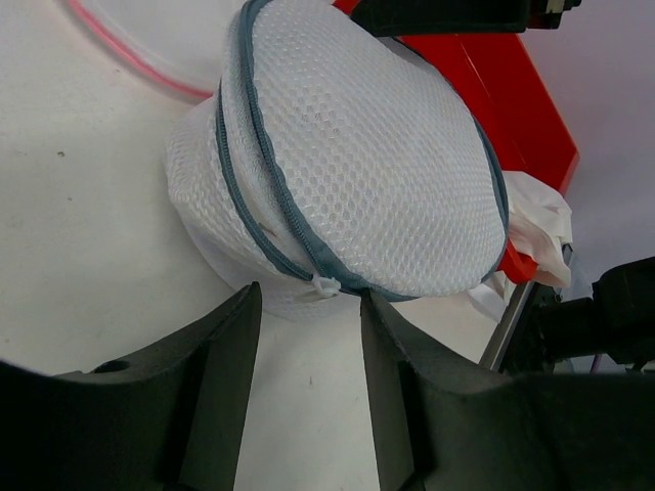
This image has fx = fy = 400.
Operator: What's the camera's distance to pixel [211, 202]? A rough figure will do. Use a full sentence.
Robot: Pixel [211, 202] lies at roughly 15 centimetres from the camera.
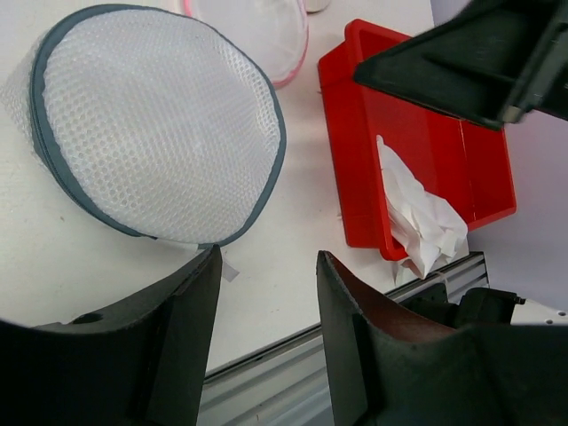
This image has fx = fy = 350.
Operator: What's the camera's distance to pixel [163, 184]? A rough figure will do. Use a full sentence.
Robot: Pixel [163, 184] lies at roughly 20 centimetres from the camera.
